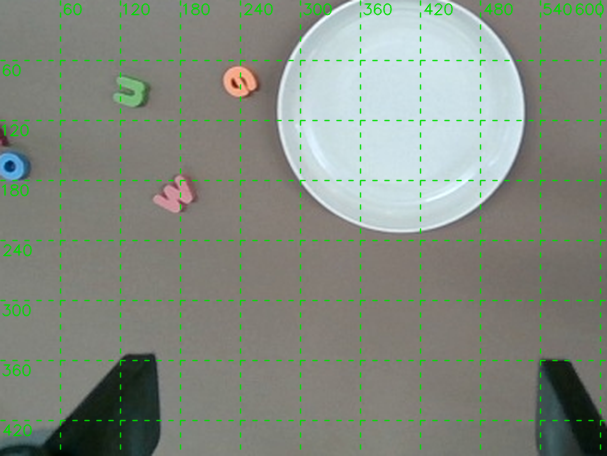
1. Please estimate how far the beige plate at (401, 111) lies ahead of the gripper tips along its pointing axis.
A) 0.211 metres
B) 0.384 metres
B
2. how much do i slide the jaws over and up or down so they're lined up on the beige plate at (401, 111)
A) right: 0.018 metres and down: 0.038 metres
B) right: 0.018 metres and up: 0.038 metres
B
